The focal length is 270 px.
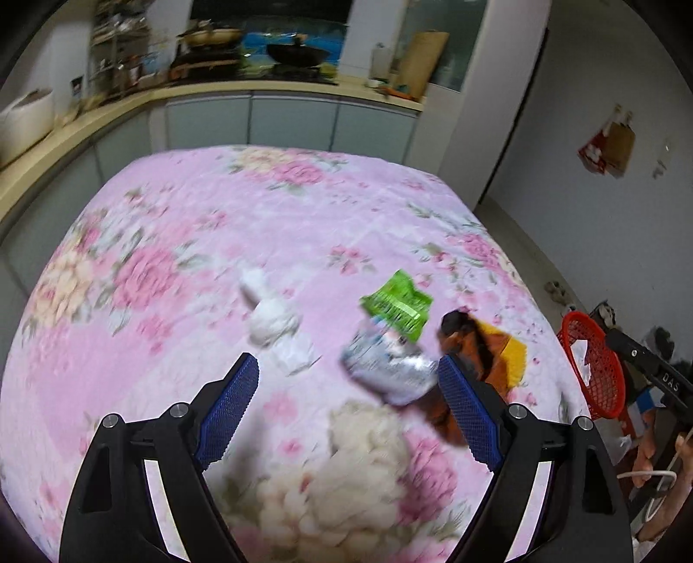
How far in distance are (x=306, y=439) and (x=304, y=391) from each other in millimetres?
35

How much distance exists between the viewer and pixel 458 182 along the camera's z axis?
3.449ft

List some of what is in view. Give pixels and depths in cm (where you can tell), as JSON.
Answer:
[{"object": "worktop", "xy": [260, 208], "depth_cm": 30.6}, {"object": "brown crumpled wrapper", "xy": [466, 342], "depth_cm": 17.6}, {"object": "crumpled white tissue", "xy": [271, 318], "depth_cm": 18.7}, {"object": "crushed clear plastic bottle", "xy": [388, 364]}, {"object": "green snack wrapper", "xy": [399, 303], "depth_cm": 21.8}]

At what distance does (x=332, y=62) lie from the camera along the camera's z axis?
3.701 feet

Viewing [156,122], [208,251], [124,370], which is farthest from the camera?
[156,122]

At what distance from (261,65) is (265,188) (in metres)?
1.347

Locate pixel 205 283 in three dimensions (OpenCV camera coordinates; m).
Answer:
(-0.126, -0.004, 0.218)

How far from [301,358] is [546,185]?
2378 millimetres

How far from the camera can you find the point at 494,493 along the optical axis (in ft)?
0.131

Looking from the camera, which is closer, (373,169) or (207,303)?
(207,303)

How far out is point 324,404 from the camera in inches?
6.79

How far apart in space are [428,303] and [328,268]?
0.333 ft

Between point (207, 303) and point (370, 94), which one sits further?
point (370, 94)

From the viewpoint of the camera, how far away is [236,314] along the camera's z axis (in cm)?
20.6

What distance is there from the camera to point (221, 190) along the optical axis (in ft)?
1.034

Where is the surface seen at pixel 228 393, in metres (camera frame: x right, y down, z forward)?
(-0.041, 0.037, 0.082)

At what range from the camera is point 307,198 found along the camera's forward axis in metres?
0.339

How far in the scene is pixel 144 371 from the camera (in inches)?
5.95
